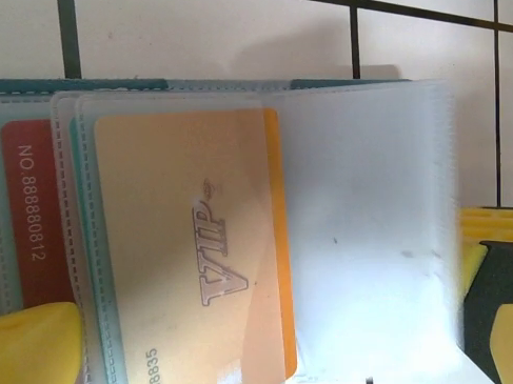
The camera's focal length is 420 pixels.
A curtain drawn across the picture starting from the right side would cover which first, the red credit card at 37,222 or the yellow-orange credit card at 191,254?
The yellow-orange credit card
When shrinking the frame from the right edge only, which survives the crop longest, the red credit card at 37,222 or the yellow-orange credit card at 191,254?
The red credit card
